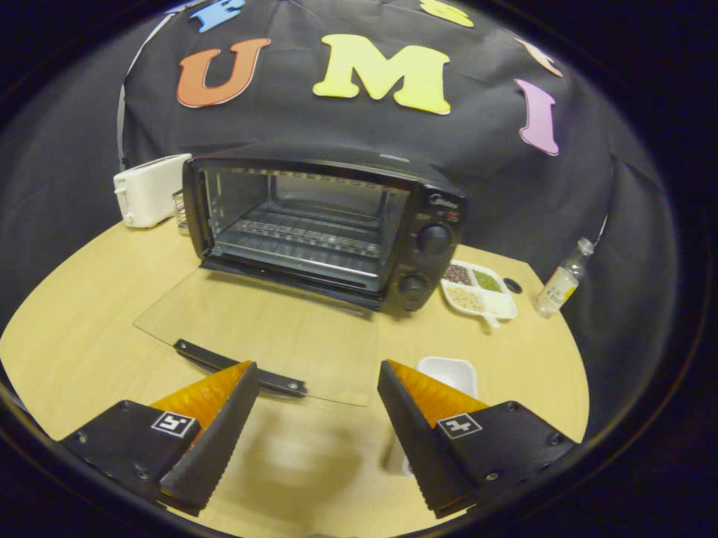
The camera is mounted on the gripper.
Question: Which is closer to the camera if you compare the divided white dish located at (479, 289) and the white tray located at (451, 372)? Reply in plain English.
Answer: Comparing how far the divided white dish located at (479, 289) and the white tray located at (451, 372) are from the camera, the nearer is the white tray.

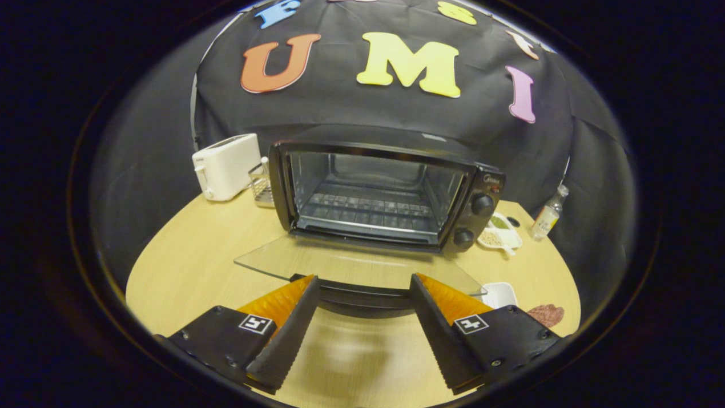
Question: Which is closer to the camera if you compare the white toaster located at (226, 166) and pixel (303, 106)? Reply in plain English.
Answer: Comparing how far the white toaster located at (226, 166) and pixel (303, 106) are from the camera, the nearer is the white toaster located at (226, 166).

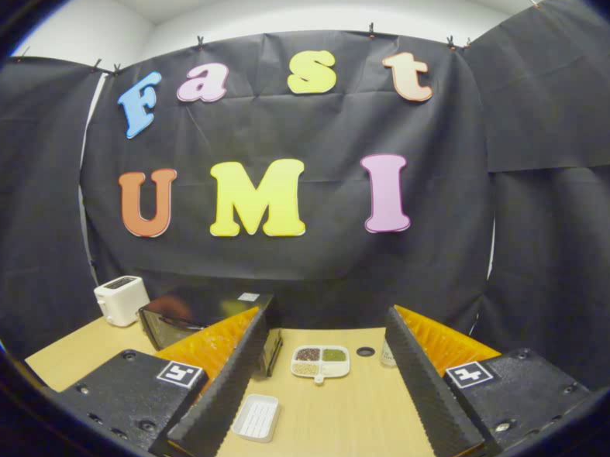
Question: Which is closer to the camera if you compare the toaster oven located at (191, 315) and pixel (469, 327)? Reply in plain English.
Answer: Comparing how far the toaster oven located at (191, 315) and pixel (469, 327) are from the camera, the nearer is the toaster oven located at (191, 315).

